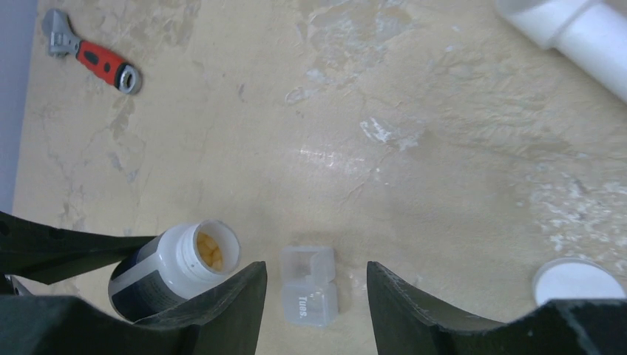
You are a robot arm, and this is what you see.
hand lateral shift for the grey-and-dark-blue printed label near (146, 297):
Left: 0.102 metres
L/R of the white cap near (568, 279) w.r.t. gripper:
Right
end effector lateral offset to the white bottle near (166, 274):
Left: 0.085 metres
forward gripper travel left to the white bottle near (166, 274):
0.018 metres
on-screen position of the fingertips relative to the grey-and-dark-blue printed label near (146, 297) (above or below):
Above
